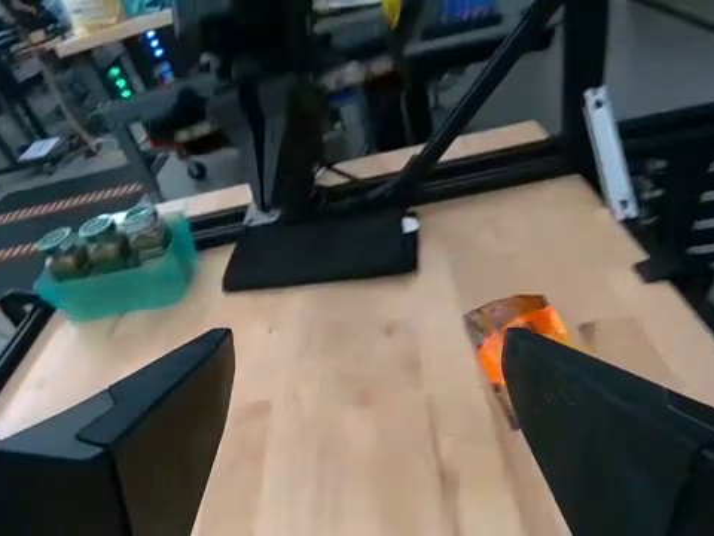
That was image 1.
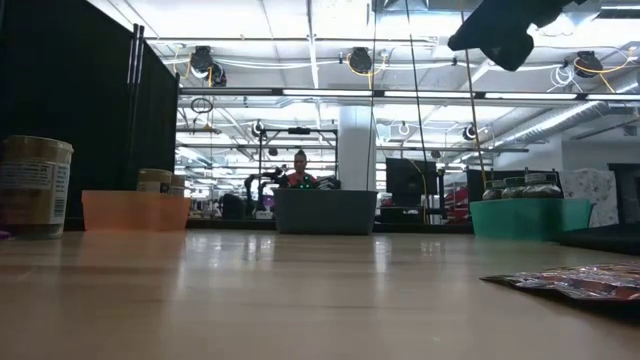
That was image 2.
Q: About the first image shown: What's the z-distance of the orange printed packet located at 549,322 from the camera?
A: roughly 43.6 cm
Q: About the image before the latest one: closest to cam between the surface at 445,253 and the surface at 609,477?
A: the surface at 609,477
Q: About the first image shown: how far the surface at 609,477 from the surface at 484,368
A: roughly 36.1 cm
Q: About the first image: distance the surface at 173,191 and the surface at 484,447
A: roughly 293.5 cm
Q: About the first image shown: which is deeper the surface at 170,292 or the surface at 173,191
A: the surface at 173,191
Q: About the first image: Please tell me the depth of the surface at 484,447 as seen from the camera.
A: roughly 36.8 cm
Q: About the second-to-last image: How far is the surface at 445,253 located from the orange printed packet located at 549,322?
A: roughly 15.8 cm
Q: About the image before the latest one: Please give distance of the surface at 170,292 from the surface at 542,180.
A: roughly 49.6 cm
